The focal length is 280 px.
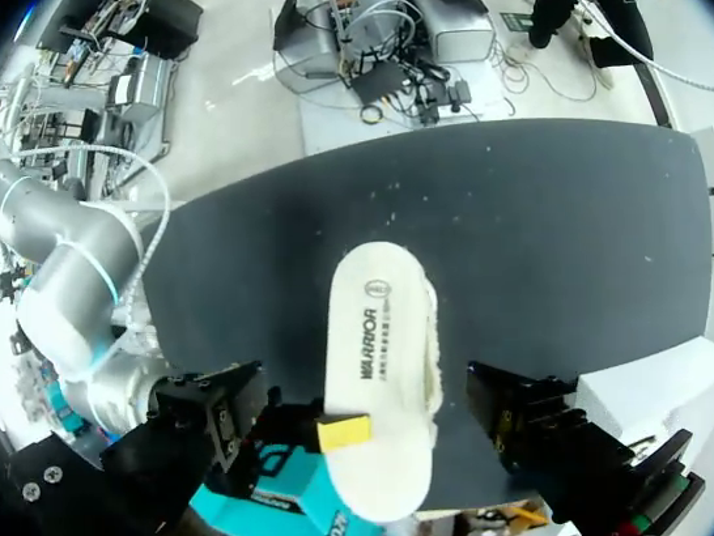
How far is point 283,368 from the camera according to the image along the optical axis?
40.4cm

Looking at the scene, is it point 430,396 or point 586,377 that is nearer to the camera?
point 430,396

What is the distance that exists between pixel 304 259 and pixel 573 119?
0.42 m

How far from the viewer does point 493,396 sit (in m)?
0.08

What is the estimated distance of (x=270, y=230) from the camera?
372 mm

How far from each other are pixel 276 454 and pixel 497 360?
357 millimetres

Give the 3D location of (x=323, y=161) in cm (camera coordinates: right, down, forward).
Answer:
(-4.4, -13.8, 33.9)

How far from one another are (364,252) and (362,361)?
0.07m

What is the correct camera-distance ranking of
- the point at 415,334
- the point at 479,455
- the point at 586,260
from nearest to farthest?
1. the point at 415,334
2. the point at 586,260
3. the point at 479,455

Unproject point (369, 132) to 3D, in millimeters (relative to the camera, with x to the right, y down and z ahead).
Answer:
(44, -502, 940)

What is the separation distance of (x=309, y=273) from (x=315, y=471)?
28.2 centimetres

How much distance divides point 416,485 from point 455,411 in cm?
20.1

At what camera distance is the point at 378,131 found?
929 mm

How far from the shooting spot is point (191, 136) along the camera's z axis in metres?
1.25

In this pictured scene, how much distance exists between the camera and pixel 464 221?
1.006 ft

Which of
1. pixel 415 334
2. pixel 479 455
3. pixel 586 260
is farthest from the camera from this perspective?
pixel 479 455

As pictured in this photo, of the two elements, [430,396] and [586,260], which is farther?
[586,260]

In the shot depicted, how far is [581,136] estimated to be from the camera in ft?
0.80

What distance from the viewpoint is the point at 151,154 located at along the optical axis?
1270mm

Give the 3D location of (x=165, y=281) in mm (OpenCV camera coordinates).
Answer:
(-380, 26, 453)

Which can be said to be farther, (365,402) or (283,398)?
(283,398)

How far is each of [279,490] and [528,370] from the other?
0.38m

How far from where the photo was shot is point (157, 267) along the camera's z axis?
0.46m
